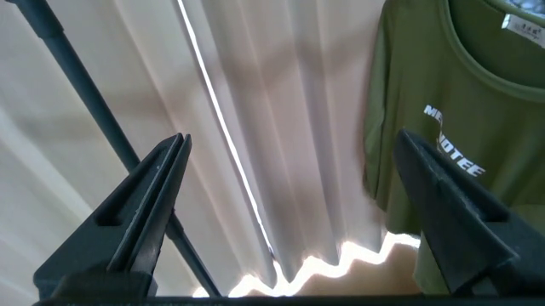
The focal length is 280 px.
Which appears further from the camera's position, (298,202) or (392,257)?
(392,257)

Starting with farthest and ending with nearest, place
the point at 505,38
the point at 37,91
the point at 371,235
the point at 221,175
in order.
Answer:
the point at 371,235 → the point at 221,175 → the point at 37,91 → the point at 505,38

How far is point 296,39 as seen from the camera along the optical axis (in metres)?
0.485

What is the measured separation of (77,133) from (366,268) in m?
0.958

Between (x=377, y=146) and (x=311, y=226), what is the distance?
1.015 feet

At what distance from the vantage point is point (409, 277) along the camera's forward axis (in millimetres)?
939

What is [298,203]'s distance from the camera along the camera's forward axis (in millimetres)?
743

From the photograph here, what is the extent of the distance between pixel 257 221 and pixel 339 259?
14.69 inches

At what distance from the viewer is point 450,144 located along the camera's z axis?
37.9 centimetres

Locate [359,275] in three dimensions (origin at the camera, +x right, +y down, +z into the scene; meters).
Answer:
(0.318, 0.435, 0.960)

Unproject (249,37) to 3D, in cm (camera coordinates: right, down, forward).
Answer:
(-3.5, -19.7, 47.3)

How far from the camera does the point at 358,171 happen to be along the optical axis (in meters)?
0.728

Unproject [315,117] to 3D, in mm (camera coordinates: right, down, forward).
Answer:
(98, -73, 588)

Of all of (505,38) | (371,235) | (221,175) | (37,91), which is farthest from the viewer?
(371,235)

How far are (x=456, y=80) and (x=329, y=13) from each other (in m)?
0.237

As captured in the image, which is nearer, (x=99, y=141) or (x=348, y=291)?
(x=99, y=141)

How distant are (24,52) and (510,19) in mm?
642

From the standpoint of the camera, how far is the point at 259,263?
851 mm

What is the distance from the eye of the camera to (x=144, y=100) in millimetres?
511

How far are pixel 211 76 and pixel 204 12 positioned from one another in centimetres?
10.5

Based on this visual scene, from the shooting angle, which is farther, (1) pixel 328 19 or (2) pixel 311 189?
(2) pixel 311 189

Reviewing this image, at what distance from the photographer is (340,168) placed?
70.2 cm

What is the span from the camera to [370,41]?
51.5cm
